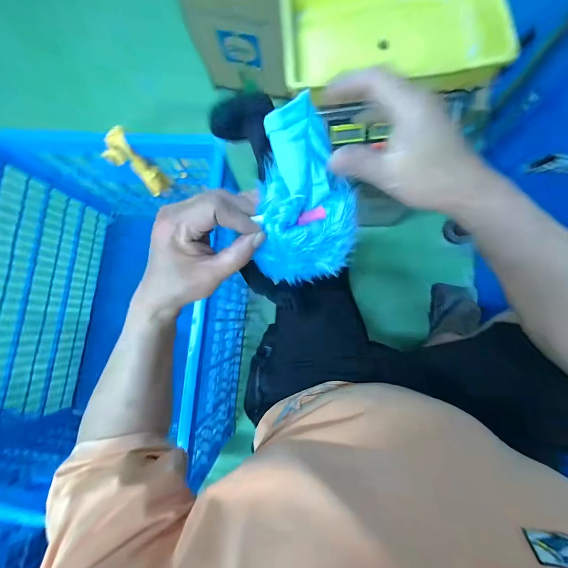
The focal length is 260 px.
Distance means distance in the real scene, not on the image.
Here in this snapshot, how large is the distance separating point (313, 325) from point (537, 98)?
765 mm

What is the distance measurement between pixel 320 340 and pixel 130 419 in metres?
0.328

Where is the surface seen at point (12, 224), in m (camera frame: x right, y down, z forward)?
(-0.723, -0.158, 0.693)

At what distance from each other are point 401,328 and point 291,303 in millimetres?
565

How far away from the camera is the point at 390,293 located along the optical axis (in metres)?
0.920

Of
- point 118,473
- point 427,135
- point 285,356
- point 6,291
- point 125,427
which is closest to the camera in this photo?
point 427,135

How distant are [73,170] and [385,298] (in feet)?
3.473

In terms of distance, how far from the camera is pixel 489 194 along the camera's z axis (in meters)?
0.216

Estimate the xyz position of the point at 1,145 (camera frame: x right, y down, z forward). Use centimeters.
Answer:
(-73.3, -35.9, 67.3)

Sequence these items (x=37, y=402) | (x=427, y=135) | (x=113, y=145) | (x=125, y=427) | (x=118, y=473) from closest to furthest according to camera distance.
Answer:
(x=427, y=135) → (x=118, y=473) → (x=125, y=427) → (x=113, y=145) → (x=37, y=402)

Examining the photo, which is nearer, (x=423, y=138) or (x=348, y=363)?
(x=423, y=138)

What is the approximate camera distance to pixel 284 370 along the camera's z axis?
0.483 meters

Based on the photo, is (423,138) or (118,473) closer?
(423,138)

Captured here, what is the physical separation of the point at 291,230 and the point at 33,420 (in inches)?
41.14

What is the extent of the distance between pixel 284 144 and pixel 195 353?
1.470 feet

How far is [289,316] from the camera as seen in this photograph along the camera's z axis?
0.501 meters

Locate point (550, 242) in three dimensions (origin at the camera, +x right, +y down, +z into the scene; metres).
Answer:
(0.212, -0.033, 0.207)

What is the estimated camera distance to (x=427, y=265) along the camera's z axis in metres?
0.874

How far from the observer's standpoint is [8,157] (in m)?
0.682

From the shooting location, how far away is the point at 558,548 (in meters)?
0.147

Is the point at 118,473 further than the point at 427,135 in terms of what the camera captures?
Yes

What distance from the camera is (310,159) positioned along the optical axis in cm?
22.2

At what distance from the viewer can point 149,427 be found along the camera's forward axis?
299mm
